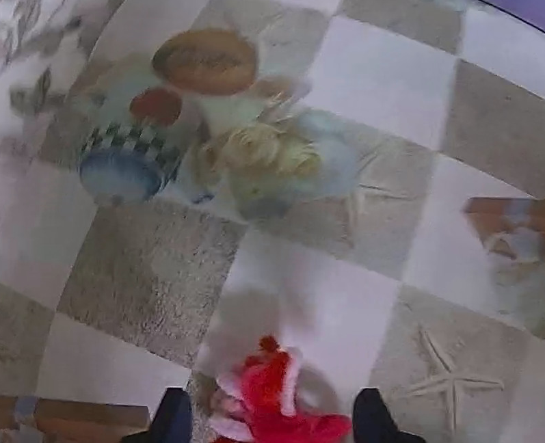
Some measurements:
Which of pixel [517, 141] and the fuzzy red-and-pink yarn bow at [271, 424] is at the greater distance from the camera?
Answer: pixel [517, 141]
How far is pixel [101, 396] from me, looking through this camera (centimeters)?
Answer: 15.4
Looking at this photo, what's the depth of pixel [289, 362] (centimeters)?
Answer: 13.0
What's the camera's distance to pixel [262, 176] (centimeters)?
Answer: 17.7
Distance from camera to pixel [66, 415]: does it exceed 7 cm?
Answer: yes
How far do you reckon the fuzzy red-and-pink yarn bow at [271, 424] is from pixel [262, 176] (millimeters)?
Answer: 100
